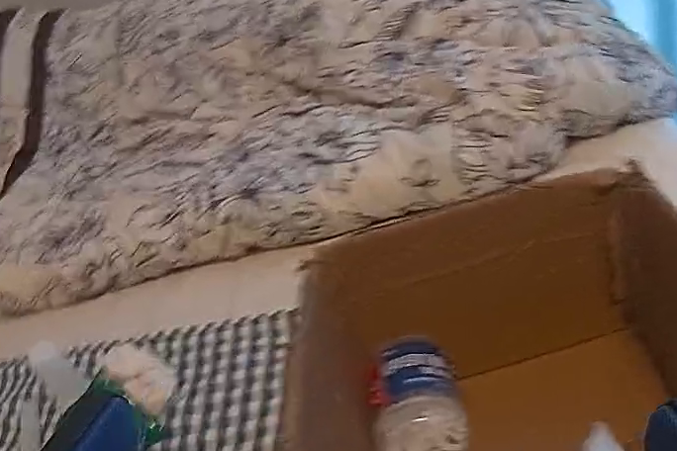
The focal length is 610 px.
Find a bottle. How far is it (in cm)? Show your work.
Location: (420, 429)
Edge pixels: (380, 410), (459, 401)
Apparent size = sqrt((459 - 380)^2 + (410 - 401)^2) = 80 px
Physical size ≈ 5.2 cm
Distance = focal length * physical size / apparent size = 610 * 5.2 / 80 = 39.6 cm
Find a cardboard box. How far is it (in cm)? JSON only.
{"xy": [573, 300], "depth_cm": 43.1}
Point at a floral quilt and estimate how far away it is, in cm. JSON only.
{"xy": [40, 161], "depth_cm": 89.2}
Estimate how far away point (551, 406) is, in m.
0.41
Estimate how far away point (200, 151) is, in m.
0.77
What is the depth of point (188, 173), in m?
0.72
